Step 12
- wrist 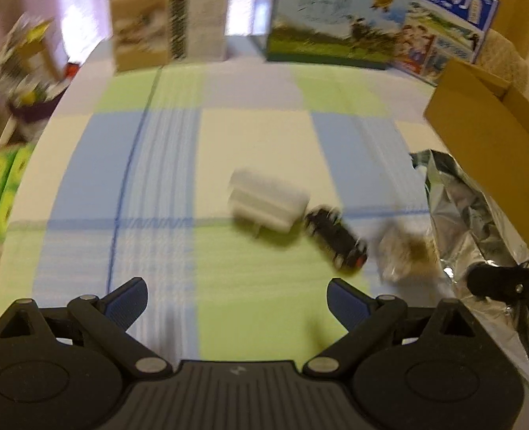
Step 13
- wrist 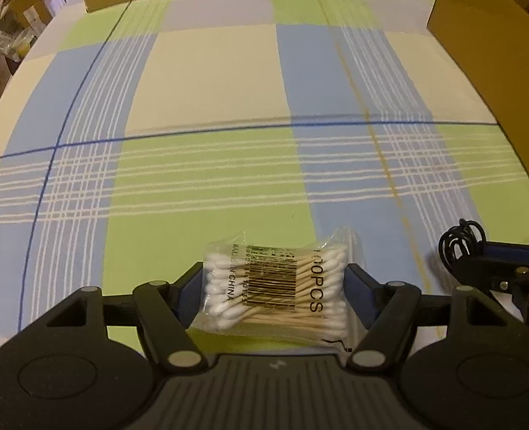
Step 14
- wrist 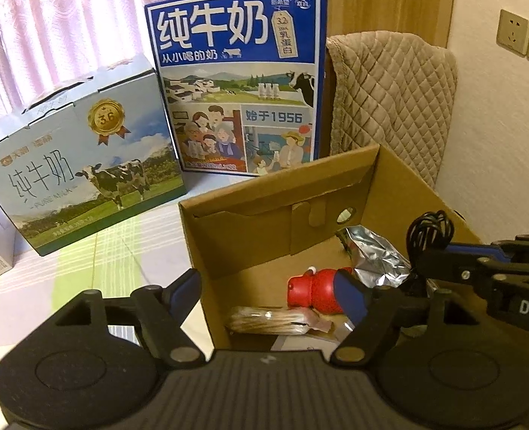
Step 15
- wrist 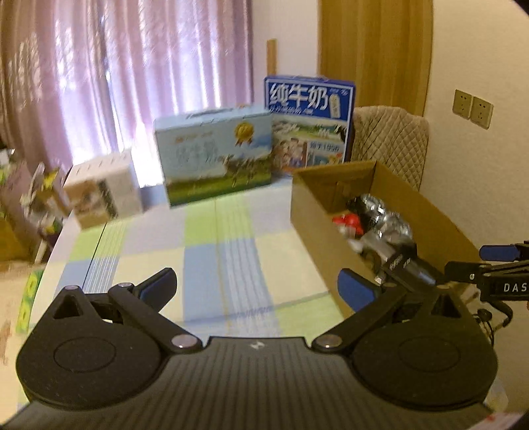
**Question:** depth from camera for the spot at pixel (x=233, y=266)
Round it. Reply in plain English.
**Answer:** Roughly 45 cm.

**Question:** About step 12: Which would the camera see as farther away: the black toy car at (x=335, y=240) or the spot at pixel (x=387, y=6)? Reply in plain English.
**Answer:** I'd go with the spot at pixel (x=387, y=6).

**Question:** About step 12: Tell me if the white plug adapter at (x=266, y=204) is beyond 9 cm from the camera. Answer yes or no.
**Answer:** yes

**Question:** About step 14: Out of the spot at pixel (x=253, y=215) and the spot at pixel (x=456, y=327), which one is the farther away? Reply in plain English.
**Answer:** The spot at pixel (x=253, y=215) is the more distant one.

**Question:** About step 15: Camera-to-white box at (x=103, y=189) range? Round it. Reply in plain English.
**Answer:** Its depth is about 49 cm.

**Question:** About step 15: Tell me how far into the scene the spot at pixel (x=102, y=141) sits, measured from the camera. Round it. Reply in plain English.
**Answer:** Roughly 128 cm.

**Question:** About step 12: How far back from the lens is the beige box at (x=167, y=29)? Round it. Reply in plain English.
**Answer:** About 35 cm.

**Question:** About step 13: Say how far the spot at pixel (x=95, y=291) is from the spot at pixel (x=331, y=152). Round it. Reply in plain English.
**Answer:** I get 20 cm.

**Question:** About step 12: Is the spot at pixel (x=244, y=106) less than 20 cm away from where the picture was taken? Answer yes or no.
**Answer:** no

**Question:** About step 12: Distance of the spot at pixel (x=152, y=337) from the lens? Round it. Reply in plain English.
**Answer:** That's 19 cm.

